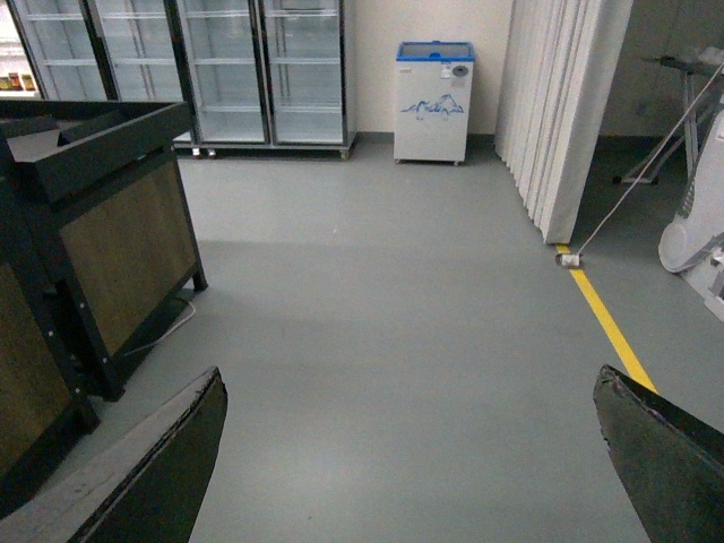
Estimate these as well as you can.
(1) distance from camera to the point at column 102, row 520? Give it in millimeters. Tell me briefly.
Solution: The point at column 102, row 520 appears at a camera distance of 65 millimeters.
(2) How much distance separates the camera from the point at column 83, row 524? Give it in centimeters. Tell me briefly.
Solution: The point at column 83, row 524 appears at a camera distance of 6.1 centimeters.
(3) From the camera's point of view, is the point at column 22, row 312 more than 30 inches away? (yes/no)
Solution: yes
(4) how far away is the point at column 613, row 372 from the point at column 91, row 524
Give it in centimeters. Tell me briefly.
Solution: The point at column 91, row 524 and the point at column 613, row 372 are 9.6 centimeters apart.
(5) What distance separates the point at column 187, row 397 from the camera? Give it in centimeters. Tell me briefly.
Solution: The z-distance from the camera to the point at column 187, row 397 is 8.7 centimeters.
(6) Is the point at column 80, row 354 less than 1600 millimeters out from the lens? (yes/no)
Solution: yes
